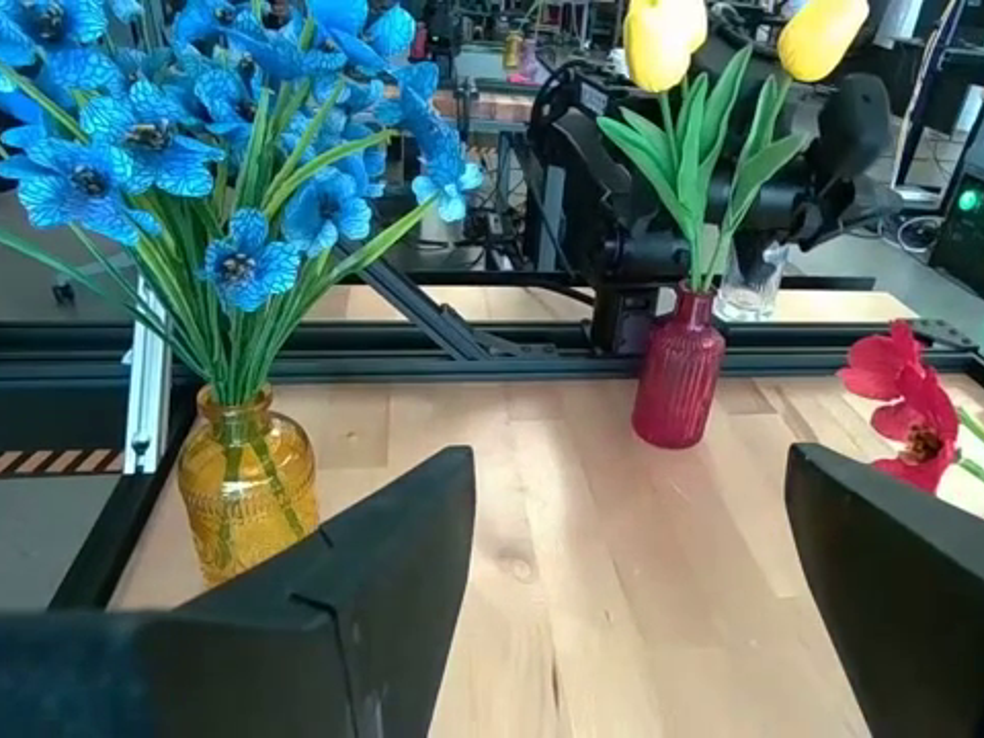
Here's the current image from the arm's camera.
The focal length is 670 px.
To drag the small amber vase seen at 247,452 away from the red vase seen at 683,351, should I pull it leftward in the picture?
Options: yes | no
yes
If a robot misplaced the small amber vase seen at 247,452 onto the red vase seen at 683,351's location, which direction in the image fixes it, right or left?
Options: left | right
left
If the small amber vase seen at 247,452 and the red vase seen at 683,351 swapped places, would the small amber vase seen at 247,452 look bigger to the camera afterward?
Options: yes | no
no
